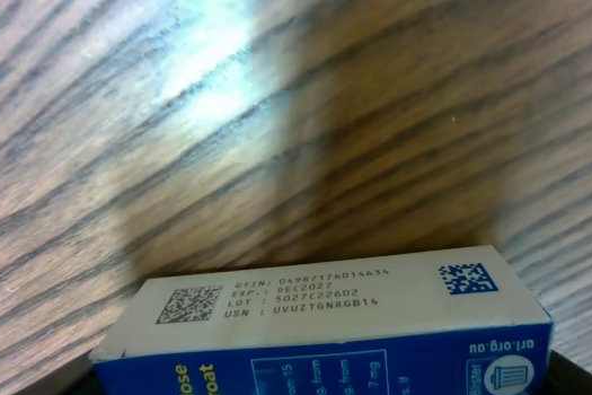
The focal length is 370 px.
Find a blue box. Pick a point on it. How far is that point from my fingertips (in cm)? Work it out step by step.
Where the fingertips would meet: pixel (320, 336), depth: about 9.5 cm
Blue box: pixel (325, 327), depth: about 6.4 cm
Ahead = object depth - fingertip depth = 6.4 - 9.5 = -3.1 cm
Right of the fingertips: about 0.1 cm
Down from the fingertips: about -1.3 cm
Distance = sqrt(ahead^2 + right^2 + down^2) = sqrt((-3.1)^2 + 0.1^2 + (-1.3)^2) = 3.4 cm
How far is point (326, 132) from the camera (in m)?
0.076
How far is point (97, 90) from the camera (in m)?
0.072
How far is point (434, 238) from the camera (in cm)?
8.5
